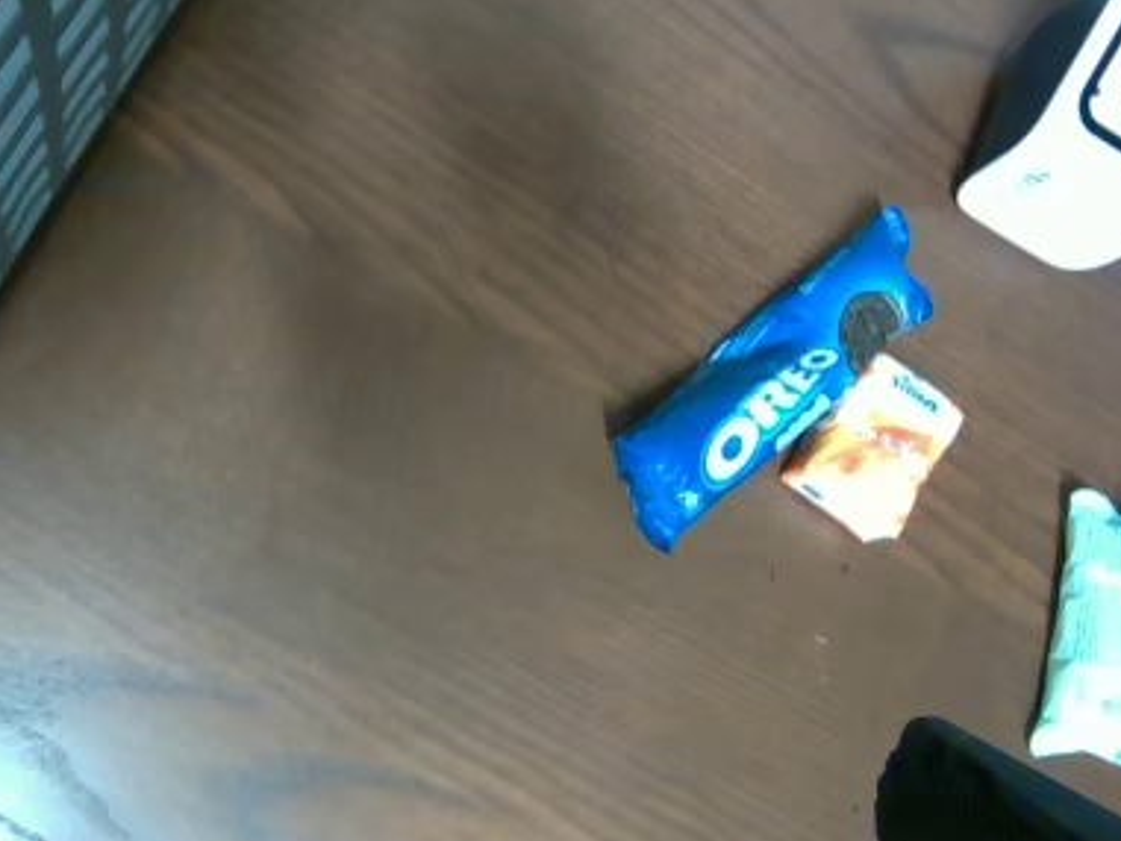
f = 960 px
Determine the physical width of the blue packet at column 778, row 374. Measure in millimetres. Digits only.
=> 54
